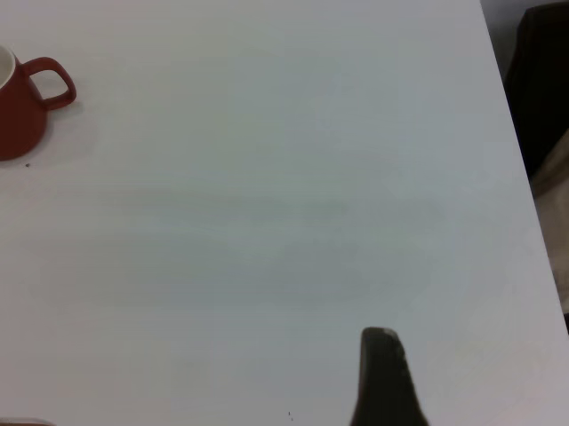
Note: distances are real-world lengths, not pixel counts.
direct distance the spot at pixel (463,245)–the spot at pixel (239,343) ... 23.4 centimetres
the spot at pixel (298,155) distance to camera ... 56.6 centimetres
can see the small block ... false
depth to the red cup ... 50.3 centimetres
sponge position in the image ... not visible
